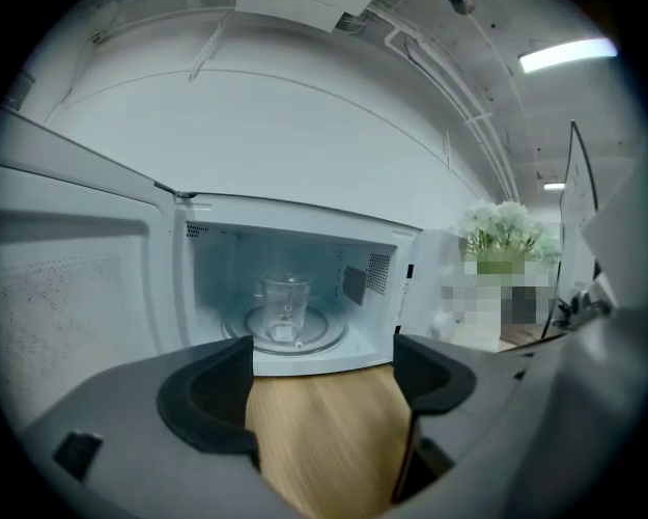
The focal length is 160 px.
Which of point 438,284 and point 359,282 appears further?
point 359,282

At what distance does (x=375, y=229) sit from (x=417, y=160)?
1.631 metres

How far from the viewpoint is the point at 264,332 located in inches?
9.99

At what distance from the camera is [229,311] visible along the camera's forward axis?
300mm

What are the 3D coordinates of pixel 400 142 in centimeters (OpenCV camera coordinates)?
(70.7, -108.3, 116.4)

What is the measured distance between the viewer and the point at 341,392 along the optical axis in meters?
0.193

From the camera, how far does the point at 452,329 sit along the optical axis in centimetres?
20.9

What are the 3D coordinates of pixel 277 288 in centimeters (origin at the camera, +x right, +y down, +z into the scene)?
(-6.7, 4.1, 21.9)

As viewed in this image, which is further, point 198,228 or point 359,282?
point 359,282

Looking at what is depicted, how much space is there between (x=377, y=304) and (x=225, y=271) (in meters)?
0.350

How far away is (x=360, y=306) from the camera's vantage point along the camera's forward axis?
309mm

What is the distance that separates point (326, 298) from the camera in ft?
1.538

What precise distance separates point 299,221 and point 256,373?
0.219 m

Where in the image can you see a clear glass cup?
[284,305]

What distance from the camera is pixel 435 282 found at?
20.5 cm

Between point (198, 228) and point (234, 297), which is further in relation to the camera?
point (234, 297)

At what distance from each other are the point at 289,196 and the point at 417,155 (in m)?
1.730

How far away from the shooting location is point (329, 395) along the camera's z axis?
18.6 centimetres
